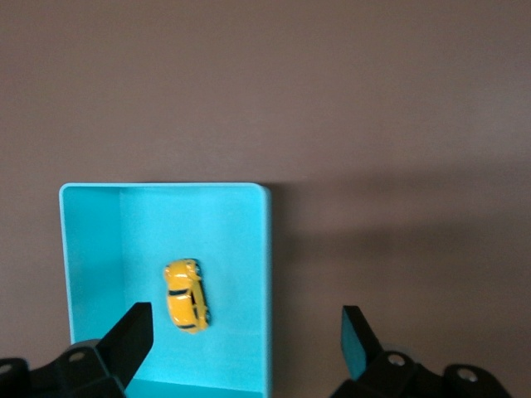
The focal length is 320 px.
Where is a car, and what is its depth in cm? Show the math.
Location: (184, 295)
Edge pixels: (177, 260), (193, 333)
Size in the image = √((193 − 177)² + (333 − 260)²) = 75 px
True size ≈ 10.4 cm
Distance from the camera = focal length × true size / size in the image = 320 × 10.4 / 75 = 44.4 cm
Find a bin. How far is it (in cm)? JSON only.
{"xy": [264, 249], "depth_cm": 34.5}
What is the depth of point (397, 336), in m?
0.429
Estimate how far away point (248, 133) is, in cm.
42.9
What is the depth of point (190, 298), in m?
0.432
